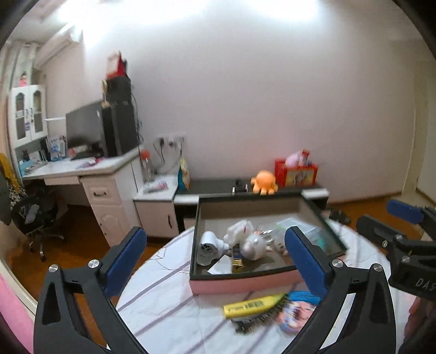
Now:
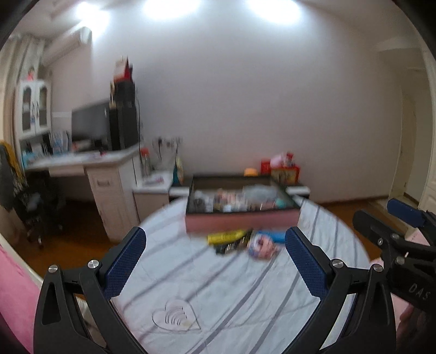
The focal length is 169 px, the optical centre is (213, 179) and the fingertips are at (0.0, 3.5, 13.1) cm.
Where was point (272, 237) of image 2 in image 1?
[311, 301]
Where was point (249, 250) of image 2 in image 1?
[283, 325]
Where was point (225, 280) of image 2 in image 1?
out of view
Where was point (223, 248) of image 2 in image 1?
[245, 326]
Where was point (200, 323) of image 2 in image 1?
out of view
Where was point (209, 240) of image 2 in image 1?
[226, 314]
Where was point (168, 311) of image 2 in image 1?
out of view
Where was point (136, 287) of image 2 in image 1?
out of view
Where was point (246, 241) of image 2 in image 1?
[277, 310]
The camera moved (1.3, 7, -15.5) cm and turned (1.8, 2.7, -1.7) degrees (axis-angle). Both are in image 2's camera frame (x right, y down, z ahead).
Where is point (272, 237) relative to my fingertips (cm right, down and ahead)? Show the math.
Match in image 1: (311, 301)
Lens distortion: too large to triangulate
Depth ≈ 33.2 cm
Right of the camera ≈ 12.8 cm
Down from the camera ≈ 12.7 cm
From the fingertips = (right, down, depth) − fingertips = (12.8, 12.7, 33.2) − (0.0, 3.5, 13.1) = (12.8, 9.2, 20.1) cm
Would the fingertips close on that exact spot? no
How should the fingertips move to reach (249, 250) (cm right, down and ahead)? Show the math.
Match in image 1: (283, 325)
Lens distortion: too large to triangulate
Depth ≈ 29.9 cm
Right of the camera ≈ 7.0 cm
Down from the camera ≈ 13.8 cm
From the fingertips = (right, down, depth) − fingertips = (7.0, 13.8, 29.9) − (0.0, 3.5, 13.1) = (7.0, 10.3, 16.8) cm
Would the fingertips close on that exact spot? no
